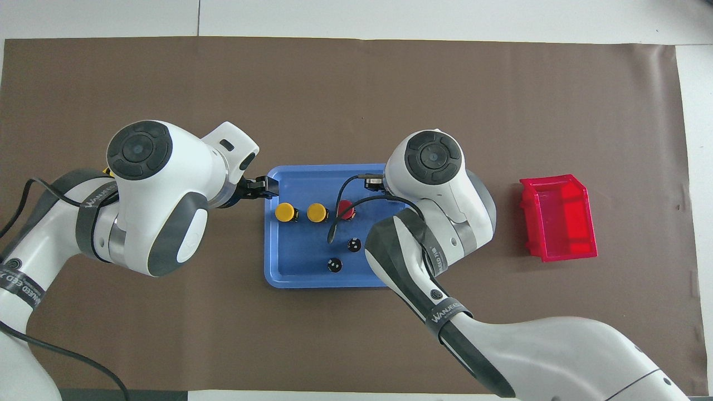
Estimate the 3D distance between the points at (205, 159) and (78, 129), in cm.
64.5
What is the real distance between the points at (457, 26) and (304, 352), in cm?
82.5
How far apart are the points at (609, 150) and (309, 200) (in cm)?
69.3
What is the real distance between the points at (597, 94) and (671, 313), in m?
0.51
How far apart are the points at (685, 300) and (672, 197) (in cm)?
22.5
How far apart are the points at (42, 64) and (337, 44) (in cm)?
70.3
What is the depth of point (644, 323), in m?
0.82
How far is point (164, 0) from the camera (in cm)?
91.8
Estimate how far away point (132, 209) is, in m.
0.41
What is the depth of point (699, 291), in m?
0.84
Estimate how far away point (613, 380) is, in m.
0.32
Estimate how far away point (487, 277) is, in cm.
83.9
